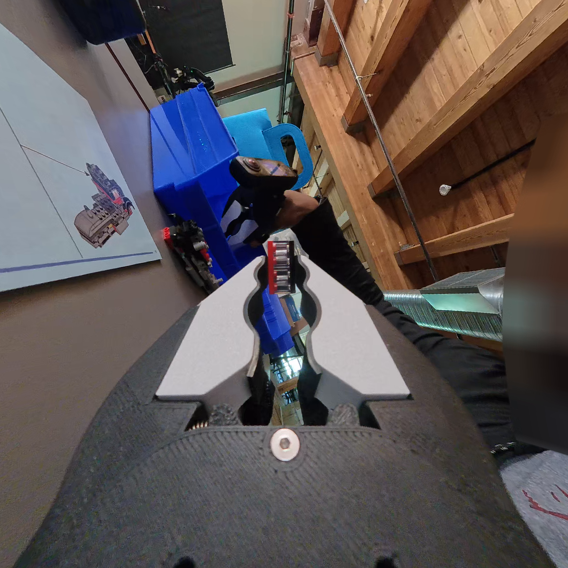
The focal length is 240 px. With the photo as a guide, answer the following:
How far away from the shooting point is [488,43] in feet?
6.703

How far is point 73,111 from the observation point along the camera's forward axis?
0.500 feet

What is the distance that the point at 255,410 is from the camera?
9.73 inches

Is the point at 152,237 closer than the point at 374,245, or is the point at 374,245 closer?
the point at 152,237

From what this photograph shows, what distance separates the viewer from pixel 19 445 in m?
0.062

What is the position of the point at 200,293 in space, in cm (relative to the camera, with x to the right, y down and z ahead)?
(-10.3, 1.2, 29.3)

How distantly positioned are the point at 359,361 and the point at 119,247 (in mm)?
150

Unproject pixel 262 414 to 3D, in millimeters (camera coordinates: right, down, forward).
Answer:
(-24, 143, 262)

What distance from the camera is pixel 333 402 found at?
0.230 ft

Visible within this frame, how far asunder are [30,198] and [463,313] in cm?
272.3

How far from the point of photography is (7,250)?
7.7 centimetres

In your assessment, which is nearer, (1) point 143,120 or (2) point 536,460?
(2) point 536,460

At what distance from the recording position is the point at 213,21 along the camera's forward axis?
3275 millimetres

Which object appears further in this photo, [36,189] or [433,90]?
[433,90]

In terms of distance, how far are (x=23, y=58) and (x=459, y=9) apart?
11.687ft

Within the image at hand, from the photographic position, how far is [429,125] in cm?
250.1

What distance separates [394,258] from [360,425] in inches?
171.29

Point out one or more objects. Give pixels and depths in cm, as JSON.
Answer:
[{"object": "part-built dark lego model", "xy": [192, 246], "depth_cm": 25.3}, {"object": "instruction sheet", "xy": [61, 185], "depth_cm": 11.5}, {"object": "black sleeve", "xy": [332, 252], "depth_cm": 44.6}, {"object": "blue bin", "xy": [191, 159], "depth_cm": 27.9}]
